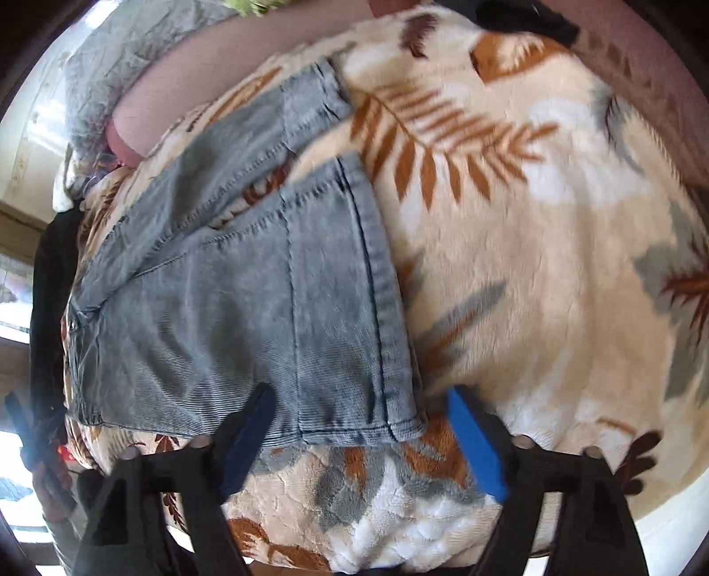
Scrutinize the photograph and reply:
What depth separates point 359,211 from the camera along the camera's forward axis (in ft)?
0.50

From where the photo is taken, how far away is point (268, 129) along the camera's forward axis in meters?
0.21

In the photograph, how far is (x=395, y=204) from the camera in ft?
0.51

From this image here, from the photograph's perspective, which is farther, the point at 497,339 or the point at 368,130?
the point at 368,130

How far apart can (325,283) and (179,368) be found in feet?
0.48

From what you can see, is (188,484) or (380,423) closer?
(188,484)

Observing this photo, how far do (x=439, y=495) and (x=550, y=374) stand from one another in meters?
0.08

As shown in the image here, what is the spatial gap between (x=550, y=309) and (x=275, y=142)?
23.8 cm

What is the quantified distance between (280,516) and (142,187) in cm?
53.6

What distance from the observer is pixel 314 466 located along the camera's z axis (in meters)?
0.14

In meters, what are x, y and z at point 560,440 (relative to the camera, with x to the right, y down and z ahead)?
(0.094, 0.060, 0.090)

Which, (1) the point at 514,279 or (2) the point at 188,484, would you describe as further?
(1) the point at 514,279

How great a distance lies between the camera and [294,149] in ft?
0.61

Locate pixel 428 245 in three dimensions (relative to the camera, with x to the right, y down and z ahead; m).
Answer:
(0.038, -0.036, 0.140)

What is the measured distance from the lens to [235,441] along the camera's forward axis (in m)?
0.07

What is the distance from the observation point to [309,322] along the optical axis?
0.15 m

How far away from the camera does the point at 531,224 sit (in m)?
0.12

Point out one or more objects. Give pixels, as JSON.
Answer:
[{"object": "dark cloth", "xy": [527, 17]}]
